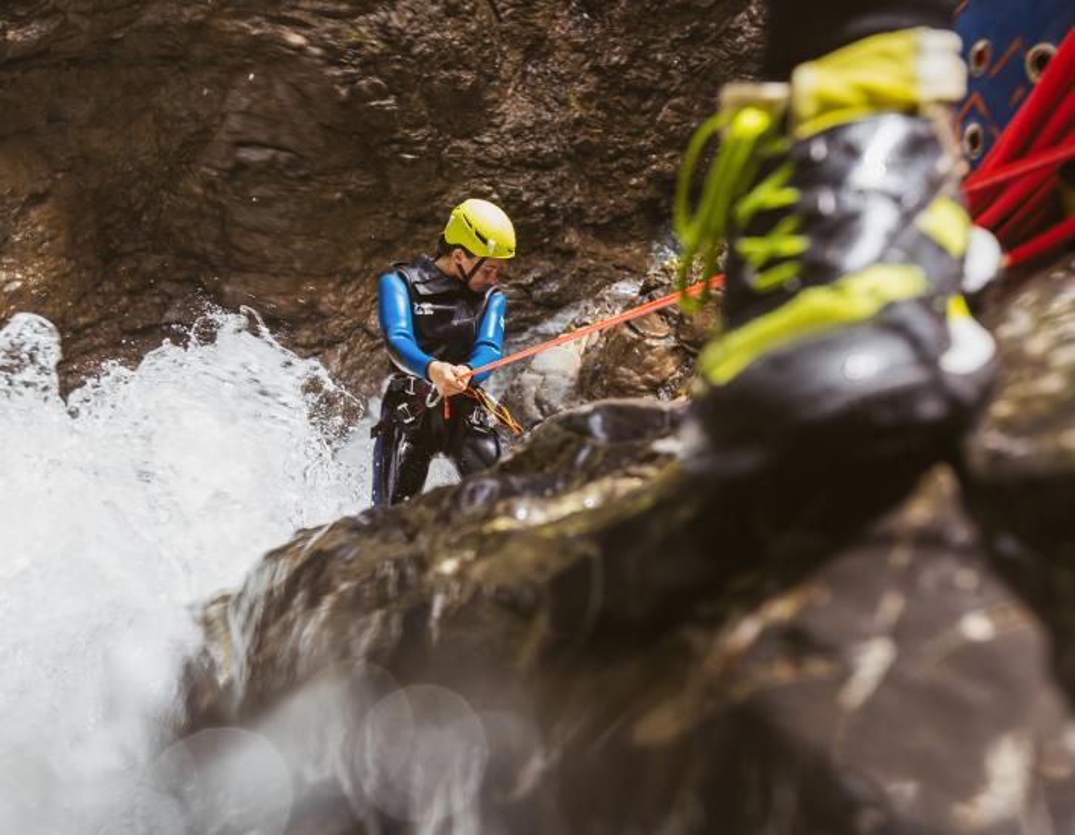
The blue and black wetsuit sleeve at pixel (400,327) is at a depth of 4.86 metres.
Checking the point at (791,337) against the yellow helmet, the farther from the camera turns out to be the yellow helmet.
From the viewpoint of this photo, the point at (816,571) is 2.63 metres away.
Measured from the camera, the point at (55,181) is 6.75 metres away.
